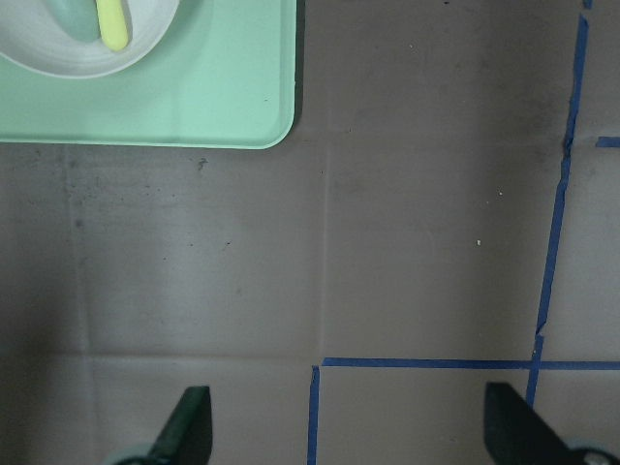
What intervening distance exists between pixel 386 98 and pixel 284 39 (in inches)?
4.27

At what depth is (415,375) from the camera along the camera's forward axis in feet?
1.601

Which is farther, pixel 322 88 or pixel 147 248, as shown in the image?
pixel 147 248

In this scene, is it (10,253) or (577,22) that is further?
(10,253)

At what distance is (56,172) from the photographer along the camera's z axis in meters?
0.435

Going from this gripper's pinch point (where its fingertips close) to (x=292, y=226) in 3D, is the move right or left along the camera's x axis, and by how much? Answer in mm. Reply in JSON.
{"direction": "left", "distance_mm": 35}

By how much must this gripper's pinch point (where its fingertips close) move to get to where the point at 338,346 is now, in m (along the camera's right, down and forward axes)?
(0.013, 0.065, 0.320)

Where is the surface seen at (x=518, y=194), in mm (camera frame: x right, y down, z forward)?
(202, -35, 445)

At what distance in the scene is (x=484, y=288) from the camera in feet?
1.531

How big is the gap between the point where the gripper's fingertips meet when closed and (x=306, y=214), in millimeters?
298

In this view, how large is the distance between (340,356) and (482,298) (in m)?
0.162

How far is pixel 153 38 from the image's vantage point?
0.402 meters

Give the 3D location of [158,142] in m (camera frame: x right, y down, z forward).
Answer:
(-0.151, -0.083, 0.429)

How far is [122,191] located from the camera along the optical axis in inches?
17.32

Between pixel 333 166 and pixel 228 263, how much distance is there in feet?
0.476

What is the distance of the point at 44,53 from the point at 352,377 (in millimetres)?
441

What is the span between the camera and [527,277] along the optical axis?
465mm

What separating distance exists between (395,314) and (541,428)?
0.360 meters

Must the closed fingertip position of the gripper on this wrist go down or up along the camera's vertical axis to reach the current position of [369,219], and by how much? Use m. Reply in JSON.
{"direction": "up", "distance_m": 0.070}

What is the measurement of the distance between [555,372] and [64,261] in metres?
0.535

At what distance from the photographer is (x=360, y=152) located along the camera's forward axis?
17.09 inches

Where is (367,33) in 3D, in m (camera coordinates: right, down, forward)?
(0.047, -0.180, 0.410)

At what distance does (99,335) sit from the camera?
1.555 feet

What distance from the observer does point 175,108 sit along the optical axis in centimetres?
42.2
